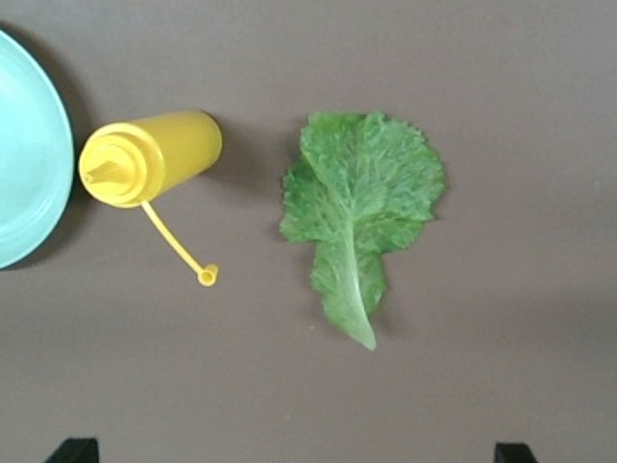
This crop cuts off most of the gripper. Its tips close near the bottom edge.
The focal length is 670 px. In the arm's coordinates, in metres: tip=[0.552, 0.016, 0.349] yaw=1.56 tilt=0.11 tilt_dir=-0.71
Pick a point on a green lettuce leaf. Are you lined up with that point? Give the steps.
Green lettuce leaf: pixel (364, 186)
Where the gripper would land: (360, 205)
Gap right in the image ≈ 0.004 m
Gap up in the image ≈ 0.013 m
Image right, in the arm's axes = (cos(yaw), sin(yaw)) = (cos(1.56), sin(1.56)) = (0.011, 1.000)
Image up, in the arm's axes = (-sin(yaw), cos(yaw)) = (-1.000, 0.011)
Move = gap right × image right + gap up × image up = 0.004 × (0.011, 1.000) + 0.013 × (-1.000, 0.011) = (-0.013, 0.004) m
New position = tip + move = (0.552, 0.016) + (-0.013, 0.004) = (0.539, 0.020) m
Length of the move = √((-0.013)² + 0.004²) = 0.014 m
Lined up (within 0.02 m)? 0.014 < 0.02, so yes
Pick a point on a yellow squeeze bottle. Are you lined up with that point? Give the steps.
Yellow squeeze bottle: pixel (132, 160)
Where the gripper would land: (360, 205)
Gap right in the image ≈ -0.116 m
Gap up in the image ≈ 0.050 m
Image right, in the arm's axes = (cos(yaw), sin(yaw)) = (cos(1.56), sin(1.56)) = (0.011, 1.000)
Image up, in the arm's axes = (-sin(yaw), cos(yaw)) = (-1.000, 0.011)
Move = gap right × image right + gap up × image up = -0.116 × (0.011, 1.000) + 0.050 × (-1.000, 0.011) = (-0.051, -0.115) m
New position = tip + move = (0.552, 0.016) + (-0.051, -0.115) = (0.501, -0.099) m
Length of the move = √((-0.051)² + (-0.115)²) = 0.126 m
Lined up (within 0.02 m)? 0.126 ≥ 0.02, so no
